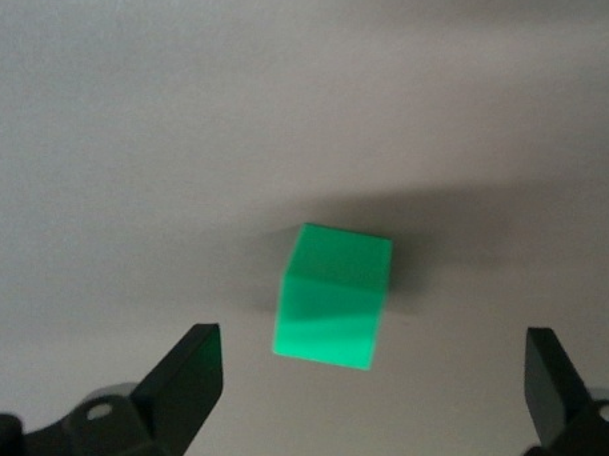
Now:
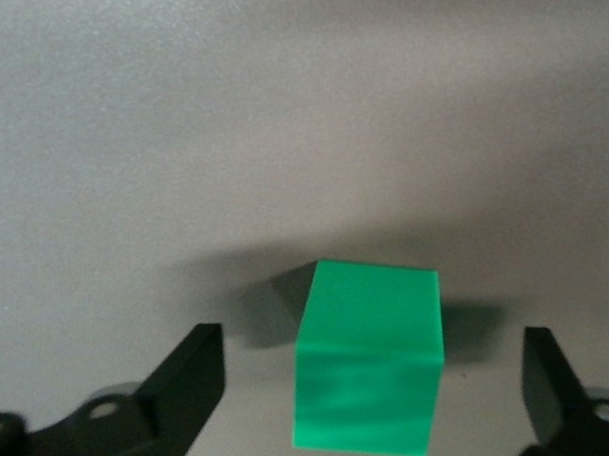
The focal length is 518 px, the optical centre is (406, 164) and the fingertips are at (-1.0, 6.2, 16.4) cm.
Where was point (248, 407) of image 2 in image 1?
[238, 326]
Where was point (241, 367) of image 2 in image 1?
[235, 298]
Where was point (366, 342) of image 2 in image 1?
[331, 279]
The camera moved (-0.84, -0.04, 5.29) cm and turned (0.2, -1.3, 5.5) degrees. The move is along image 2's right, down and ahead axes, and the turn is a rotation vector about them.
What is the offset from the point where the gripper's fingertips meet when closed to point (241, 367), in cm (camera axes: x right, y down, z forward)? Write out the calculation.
Same point in image 1: (235, 298)
Lens distortion: small
Without the rotation = (235, 298) rotated by (-0.2, 1.3, -5.5) degrees = (261, 314)
Disparity in y = 314 - 367 = -53 px
Pixels from centre = 314 - 164 = 150 px
Depth = (focal length · move down - pixels from centre · move ahead) / disparity = (518 · (-0.04) - 150 · 5.29) / (-53) = (-20.72 - 793.5) / (-53) = -814.22 / (-53) = 15.4 cm
Right of the camera = (x - centre x) · depth / focal length = (241 - 406) · 15.4 / 518 = -4.9 cm
Down from the camera = (y - centre y) · depth / focal length = (367 - 164) · 15.4 / 518 = 6.0 cm
From the fingertips = (right, down, depth) - fingertips = (-4.9, 6.0, 15.4) - (-1.0, 6.2, 16.4) = (-3.9, -0.2, -1.0) cm
Between the fingers? maybe
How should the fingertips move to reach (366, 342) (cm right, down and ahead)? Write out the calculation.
Same point in image 1: (331, 279)
Lens distortion: small
Without the rotation = (331, 279) rotated by (-0.2, 1.3, -5.5) degrees = (354, 287)
Disparity in y = 287 - 342 = -55 px
Pixels from centre = 287 - 164 = 123 px
Depth = (focal length · move down - pixels from centre · move ahead) / disparity = (518 · (-0.04) - 123 · 5.29) / (-55) = (-20.72 - 650.67) / (-55) = -671.39 / (-55) = 12.2 cm
Right of the camera = (x - centre x) · depth / focal length = (366 - 406) · 12.2 / 518 = -0.9 cm
Down from the camera = (y - centre y) · depth / focal length = (342 - 164) · 12.2 / 518 = 4.2 cm
From the fingertips = (right, down, depth) - fingertips = (-0.9, 4.2, 12.2) - (-1.0, 6.2, 16.4) = (0.1, -2.0, -4.2) cm
Between the fingers? no
